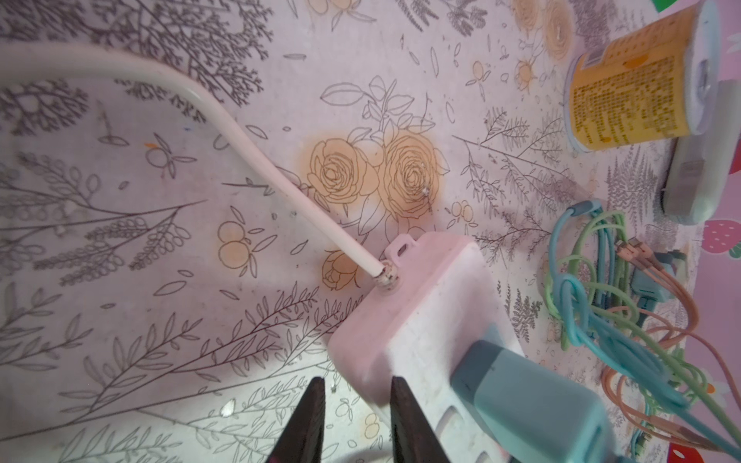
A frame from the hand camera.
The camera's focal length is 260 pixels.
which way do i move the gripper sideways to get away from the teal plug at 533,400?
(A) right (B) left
B
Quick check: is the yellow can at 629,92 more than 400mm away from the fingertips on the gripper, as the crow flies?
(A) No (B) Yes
A
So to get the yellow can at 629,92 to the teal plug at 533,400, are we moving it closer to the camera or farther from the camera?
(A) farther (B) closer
B
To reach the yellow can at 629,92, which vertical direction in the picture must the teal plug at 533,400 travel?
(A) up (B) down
A
